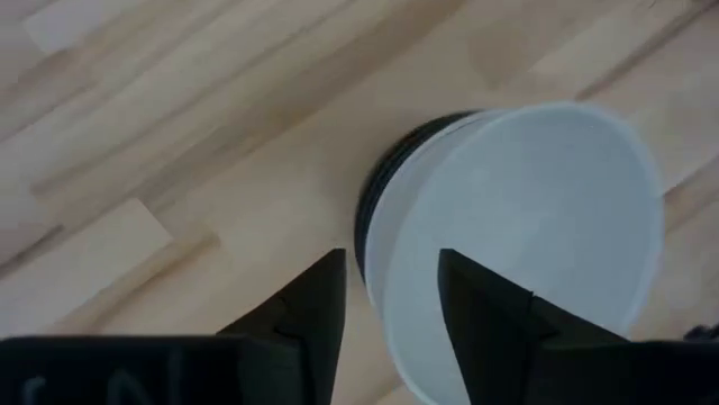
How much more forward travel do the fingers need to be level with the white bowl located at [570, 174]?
~89 millimetres
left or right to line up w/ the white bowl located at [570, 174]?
right
